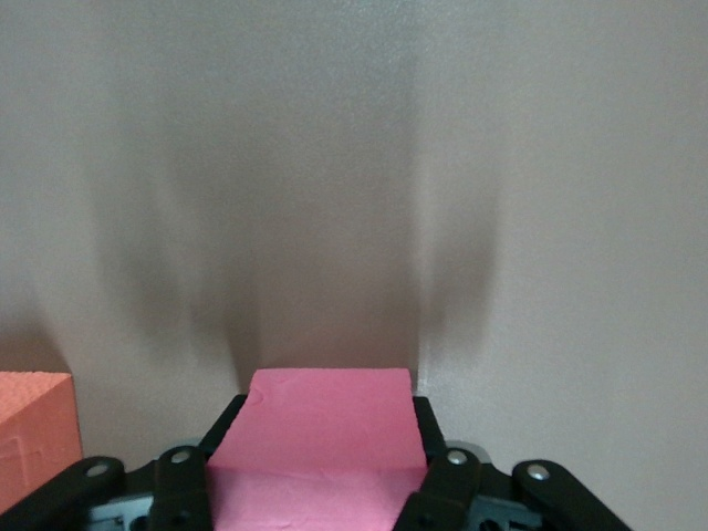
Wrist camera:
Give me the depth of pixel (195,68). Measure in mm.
Somewhere near 140 millimeters.
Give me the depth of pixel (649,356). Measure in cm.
Around 16 centimeters.
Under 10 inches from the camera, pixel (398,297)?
Yes.
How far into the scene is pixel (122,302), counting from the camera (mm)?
160 millimeters from the camera.
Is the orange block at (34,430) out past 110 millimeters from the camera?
Yes.
